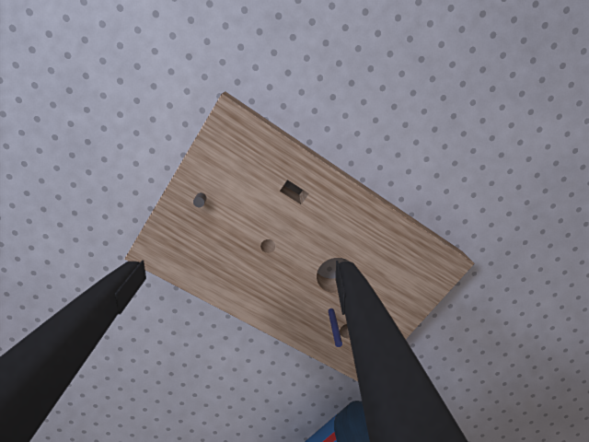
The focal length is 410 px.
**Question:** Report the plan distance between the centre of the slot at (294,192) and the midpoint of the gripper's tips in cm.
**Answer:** about 2.3 centimeters

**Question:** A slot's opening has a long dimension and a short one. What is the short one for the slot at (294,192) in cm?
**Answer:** about 0.8 centimeters

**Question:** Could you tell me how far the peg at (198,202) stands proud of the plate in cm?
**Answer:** about 0.8 centimeters

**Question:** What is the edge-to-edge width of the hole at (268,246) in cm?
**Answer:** about 0.9 centimeters

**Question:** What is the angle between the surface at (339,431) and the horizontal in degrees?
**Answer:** about 87°

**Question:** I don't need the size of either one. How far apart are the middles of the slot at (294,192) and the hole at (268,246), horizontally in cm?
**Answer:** about 3.6 centimeters

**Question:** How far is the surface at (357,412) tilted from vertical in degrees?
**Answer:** about 10°

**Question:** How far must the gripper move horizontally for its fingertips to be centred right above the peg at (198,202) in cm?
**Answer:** about 2.8 centimeters

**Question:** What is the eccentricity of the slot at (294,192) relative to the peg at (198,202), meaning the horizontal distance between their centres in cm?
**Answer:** about 5.2 centimeters

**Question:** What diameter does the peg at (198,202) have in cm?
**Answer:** about 0.6 centimeters

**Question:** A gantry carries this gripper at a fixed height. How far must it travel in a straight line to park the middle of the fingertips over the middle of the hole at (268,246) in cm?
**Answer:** about 3.2 centimeters

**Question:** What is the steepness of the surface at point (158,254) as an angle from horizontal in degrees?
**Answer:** about 0°

